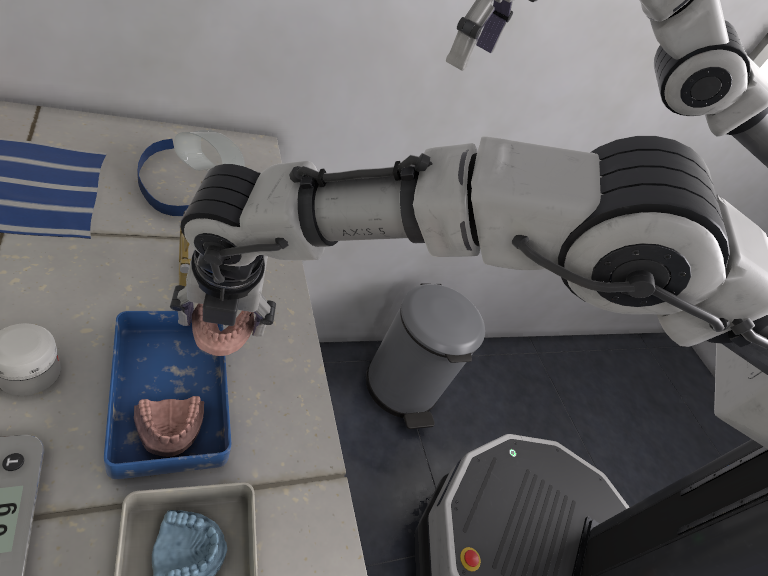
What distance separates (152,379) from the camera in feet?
2.05

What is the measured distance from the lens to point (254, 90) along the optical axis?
3.182 ft

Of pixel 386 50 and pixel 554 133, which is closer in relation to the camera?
pixel 386 50

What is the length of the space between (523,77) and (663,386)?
154.0 centimetres

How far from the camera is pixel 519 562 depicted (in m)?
1.13

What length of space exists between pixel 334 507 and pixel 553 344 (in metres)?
1.61

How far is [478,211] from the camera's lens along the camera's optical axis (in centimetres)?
32.4

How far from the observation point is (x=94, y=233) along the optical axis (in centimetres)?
74.8

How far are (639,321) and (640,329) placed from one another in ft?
0.27

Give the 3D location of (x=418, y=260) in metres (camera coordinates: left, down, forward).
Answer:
(-0.100, -0.080, 1.483)

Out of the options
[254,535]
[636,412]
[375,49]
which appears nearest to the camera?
[254,535]

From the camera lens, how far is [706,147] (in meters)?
1.42

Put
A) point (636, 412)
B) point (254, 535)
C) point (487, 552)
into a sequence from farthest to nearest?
point (636, 412)
point (487, 552)
point (254, 535)

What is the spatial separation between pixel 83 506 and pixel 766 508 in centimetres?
92.3

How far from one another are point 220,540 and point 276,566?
6.7 centimetres

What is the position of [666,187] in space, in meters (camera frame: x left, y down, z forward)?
(-0.163, -0.058, 0.295)

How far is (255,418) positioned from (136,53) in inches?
26.05

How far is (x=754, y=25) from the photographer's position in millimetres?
1143

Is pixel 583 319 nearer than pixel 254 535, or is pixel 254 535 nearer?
pixel 254 535

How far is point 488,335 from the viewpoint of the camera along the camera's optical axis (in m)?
1.93

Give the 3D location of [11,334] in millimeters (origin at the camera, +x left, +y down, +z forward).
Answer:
(399, 50, 547)

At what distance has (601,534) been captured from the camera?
1.17 metres

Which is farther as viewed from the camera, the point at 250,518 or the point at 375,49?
the point at 375,49
